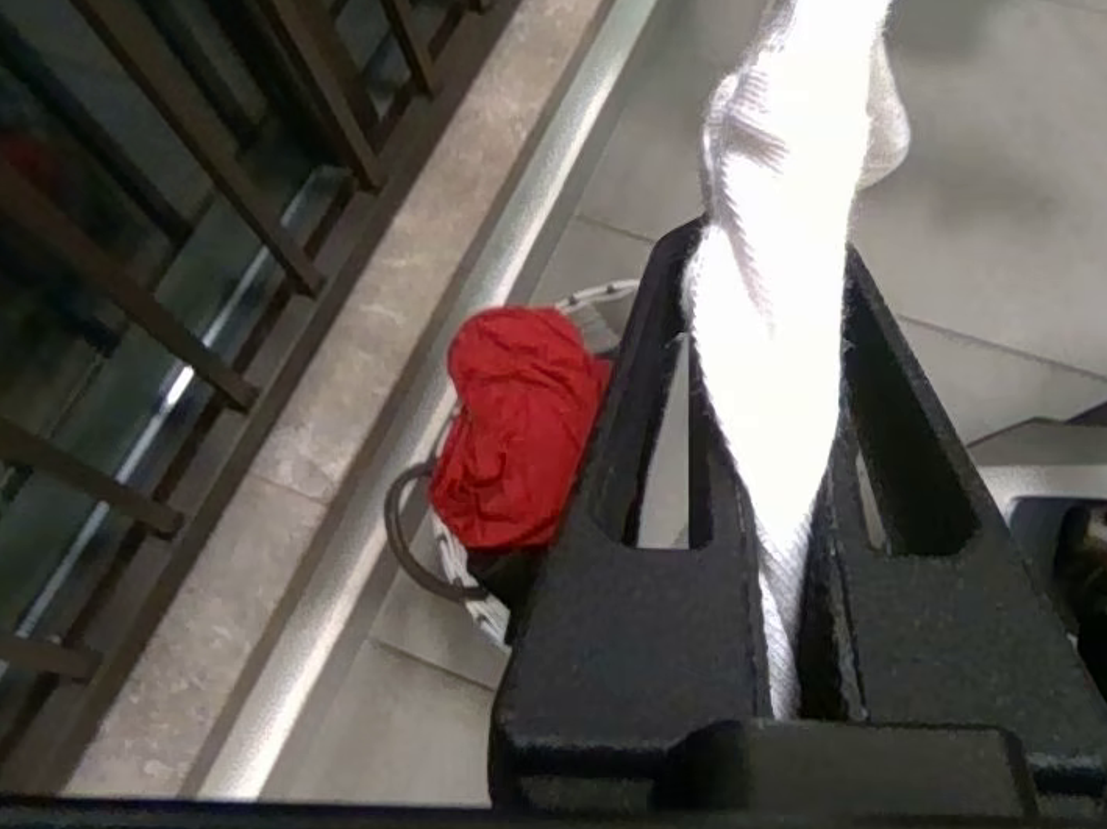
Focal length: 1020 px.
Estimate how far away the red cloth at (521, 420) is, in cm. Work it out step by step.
Physical span ≈ 21.0 cm
Endpoints: (504, 548), (536, 308)
Span in the image = √((536 - 504)² + (548 - 308)²) = 242 px
Depth = focal length · physical span / span in the image = 1020 · 21.0 / 242 = 88.5 cm
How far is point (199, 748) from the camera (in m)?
0.84
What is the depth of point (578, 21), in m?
1.20
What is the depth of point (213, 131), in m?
0.81
